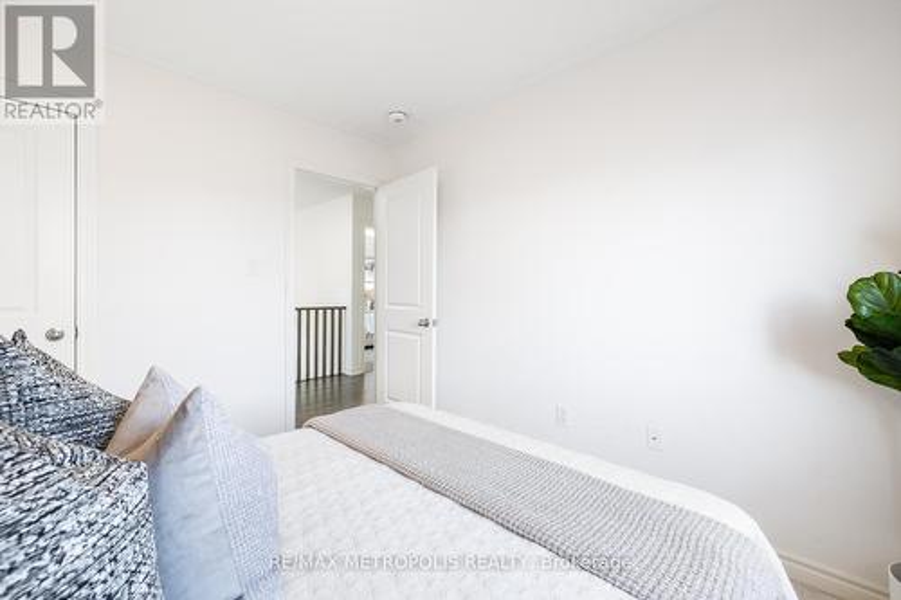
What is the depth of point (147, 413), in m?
0.813
